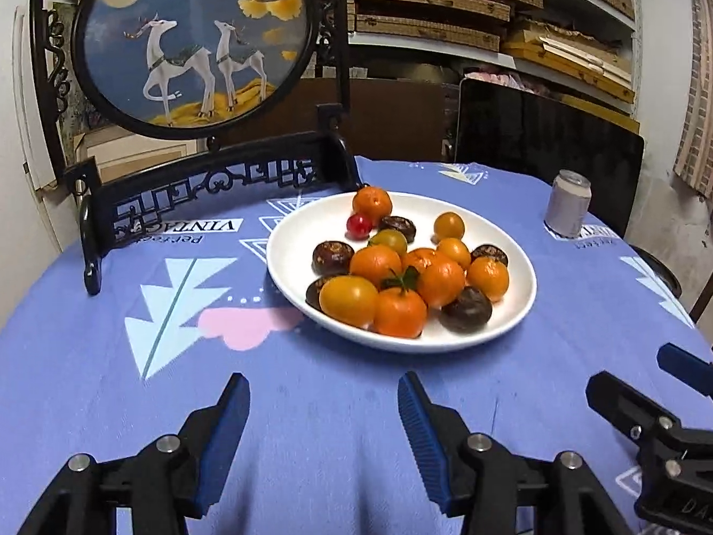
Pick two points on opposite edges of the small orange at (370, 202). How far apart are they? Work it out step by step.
Physical size ≈ 4.4 cm
Endpoints: (356, 193), (389, 214)
Size in the image = √((389 - 356)² + (214 - 193)²) = 39 px
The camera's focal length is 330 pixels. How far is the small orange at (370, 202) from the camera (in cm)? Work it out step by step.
Depth = focal length · physical size / size in the image = 330 · 4.4 / 39 = 37.2 cm
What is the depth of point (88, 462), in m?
0.062
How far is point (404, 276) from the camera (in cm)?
23.9
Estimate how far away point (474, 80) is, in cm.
82.2
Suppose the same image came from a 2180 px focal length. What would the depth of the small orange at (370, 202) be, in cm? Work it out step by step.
Depth = focal length · physical size / size in the image = 2180 · 4.4 / 39 = 245.9 cm
